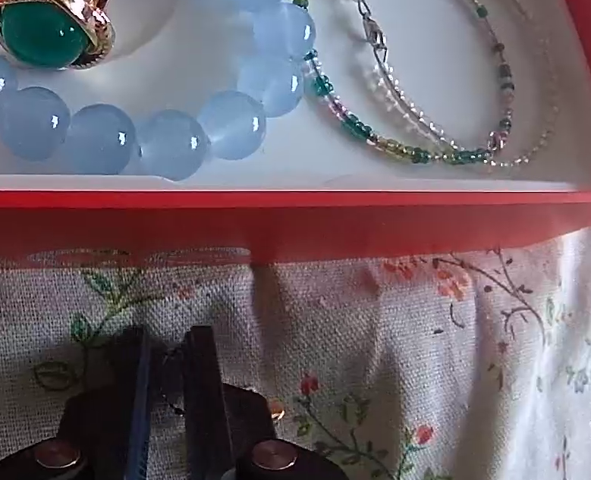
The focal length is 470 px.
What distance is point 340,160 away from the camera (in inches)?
4.13

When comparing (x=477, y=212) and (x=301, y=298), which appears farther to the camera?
(x=301, y=298)

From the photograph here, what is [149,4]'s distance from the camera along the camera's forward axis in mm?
96

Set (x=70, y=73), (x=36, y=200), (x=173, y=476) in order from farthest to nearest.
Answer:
(x=173, y=476) → (x=70, y=73) → (x=36, y=200)

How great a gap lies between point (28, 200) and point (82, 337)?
55 millimetres

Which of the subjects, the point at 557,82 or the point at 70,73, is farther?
the point at 557,82

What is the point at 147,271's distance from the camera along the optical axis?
11.8cm

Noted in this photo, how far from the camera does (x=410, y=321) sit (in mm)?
138

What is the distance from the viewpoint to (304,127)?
0.103m

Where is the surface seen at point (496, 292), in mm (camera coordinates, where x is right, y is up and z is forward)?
(58, -16, 153)

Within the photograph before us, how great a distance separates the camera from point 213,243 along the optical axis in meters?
0.095

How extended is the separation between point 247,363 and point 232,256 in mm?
29

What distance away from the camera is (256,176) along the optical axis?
0.095 metres

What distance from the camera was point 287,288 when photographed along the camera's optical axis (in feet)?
0.433

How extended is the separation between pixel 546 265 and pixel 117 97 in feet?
0.464

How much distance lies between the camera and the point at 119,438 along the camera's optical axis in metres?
0.081

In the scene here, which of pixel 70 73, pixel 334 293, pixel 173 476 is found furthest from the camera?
pixel 334 293

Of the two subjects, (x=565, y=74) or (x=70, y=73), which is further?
(x=565, y=74)

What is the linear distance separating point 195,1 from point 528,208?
7.4 centimetres

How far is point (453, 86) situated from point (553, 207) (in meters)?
0.038

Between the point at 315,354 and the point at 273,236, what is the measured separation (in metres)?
0.047

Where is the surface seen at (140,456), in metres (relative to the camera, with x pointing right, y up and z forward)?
(-0.023, -0.034, 0.080)

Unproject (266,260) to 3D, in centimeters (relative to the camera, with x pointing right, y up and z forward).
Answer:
(-0.6, -0.5, 12.6)
